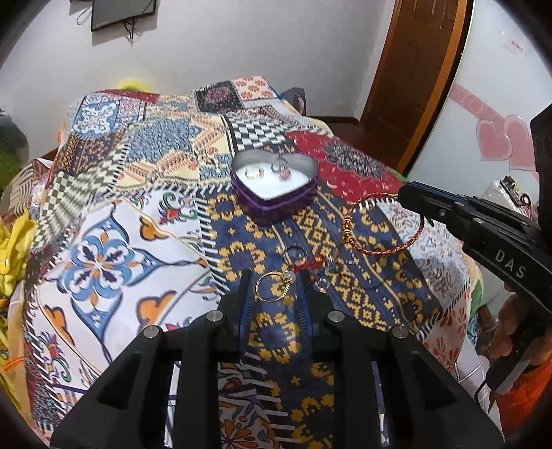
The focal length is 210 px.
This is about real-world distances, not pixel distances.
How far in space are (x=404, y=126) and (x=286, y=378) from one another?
6.589 feet

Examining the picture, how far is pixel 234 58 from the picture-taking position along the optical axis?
1075 mm

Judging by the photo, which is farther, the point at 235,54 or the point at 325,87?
the point at 325,87

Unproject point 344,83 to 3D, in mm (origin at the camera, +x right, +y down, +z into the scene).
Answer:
(626, -1297, 1591)

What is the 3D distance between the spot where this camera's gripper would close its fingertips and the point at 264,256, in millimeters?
57

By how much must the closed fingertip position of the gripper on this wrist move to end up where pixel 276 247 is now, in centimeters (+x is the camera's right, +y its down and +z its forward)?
(0.0, -1.2, 6.3)

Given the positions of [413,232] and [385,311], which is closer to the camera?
[385,311]

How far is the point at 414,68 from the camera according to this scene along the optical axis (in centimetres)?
113.0

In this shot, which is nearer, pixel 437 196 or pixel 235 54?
pixel 437 196

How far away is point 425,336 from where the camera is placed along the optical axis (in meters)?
0.138

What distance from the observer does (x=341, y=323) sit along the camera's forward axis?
0.237 ft

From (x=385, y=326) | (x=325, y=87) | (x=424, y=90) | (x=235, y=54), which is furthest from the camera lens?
(x=325, y=87)

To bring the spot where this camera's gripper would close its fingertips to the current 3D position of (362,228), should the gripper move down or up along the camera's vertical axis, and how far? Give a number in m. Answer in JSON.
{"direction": "up", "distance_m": 0.028}

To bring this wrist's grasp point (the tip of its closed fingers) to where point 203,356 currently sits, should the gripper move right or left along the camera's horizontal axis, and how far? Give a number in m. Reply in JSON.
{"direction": "left", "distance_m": 0.023}

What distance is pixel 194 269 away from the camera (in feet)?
0.501

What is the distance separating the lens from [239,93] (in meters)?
0.616

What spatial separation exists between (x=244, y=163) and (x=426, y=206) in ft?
0.640

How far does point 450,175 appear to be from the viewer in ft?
2.710

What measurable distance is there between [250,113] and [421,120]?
3.052ft

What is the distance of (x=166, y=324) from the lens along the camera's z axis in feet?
0.352

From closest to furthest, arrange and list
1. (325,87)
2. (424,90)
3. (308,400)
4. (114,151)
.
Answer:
(308,400) → (114,151) → (424,90) → (325,87)

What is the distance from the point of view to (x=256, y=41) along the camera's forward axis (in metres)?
1.025

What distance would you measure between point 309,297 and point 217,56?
4.883 ft

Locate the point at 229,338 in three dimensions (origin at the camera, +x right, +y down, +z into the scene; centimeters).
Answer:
(-1.8, 4.3, 6.9)

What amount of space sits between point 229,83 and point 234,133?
0.493m

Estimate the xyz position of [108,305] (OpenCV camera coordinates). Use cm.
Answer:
(-11.3, 5.5, 10.1)

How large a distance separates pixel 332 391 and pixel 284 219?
0.163 m
